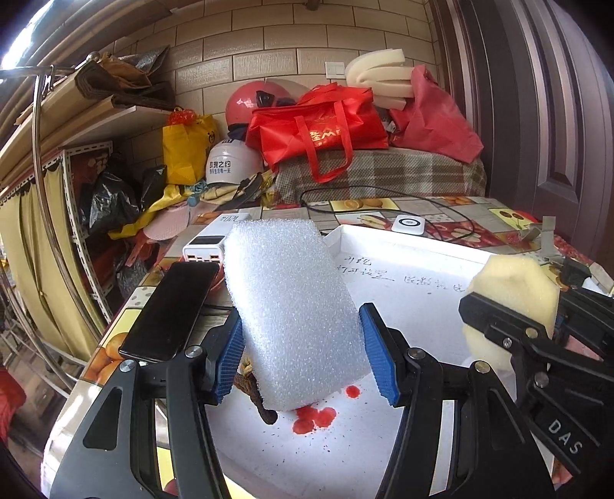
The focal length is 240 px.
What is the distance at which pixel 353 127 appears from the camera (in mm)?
565

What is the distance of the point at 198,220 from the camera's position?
0.501 meters

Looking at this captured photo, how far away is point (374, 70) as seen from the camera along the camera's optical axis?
1.857ft

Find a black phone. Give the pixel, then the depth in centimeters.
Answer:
(173, 311), 21.1 centimeters

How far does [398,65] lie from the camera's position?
0.539 m

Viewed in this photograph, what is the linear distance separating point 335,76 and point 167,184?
30.88 inches

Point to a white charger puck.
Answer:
(409, 225)

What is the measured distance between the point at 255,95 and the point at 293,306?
75.5 centimetres

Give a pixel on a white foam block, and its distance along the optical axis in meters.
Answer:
(292,315), 0.092 meters

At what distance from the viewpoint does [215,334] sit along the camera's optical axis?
0.085 meters

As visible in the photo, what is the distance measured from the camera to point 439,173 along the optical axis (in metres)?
0.621

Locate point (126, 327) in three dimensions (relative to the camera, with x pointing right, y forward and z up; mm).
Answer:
(-201, 202, -86)

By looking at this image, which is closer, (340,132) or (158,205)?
(340,132)

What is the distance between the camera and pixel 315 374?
8.4 cm

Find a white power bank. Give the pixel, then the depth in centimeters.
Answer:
(215, 238), 32.5 centimeters

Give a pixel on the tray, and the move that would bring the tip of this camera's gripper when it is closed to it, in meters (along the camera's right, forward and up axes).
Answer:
(422, 261), offset (0.153, 0.147, 0.022)

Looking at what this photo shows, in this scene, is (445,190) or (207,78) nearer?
(445,190)

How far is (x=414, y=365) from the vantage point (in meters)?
0.067

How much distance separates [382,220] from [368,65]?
0.546 metres

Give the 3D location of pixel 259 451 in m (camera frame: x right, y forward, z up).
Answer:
(-0.028, 0.107, -0.126)

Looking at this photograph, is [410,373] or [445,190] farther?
[445,190]

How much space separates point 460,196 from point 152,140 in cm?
120.1
